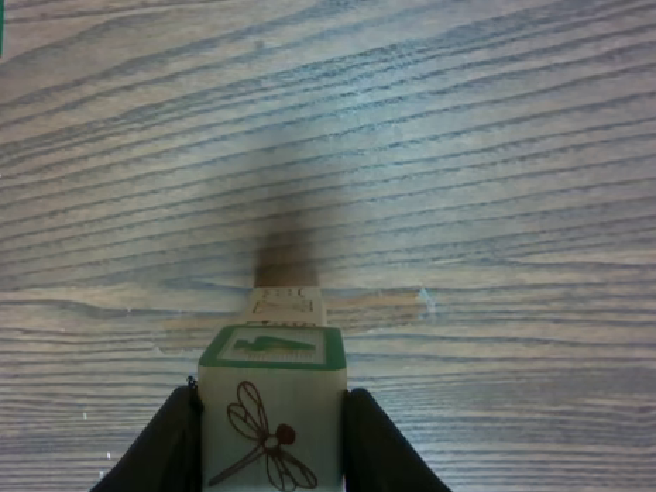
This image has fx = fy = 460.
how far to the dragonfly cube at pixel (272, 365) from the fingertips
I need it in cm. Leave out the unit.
1.5
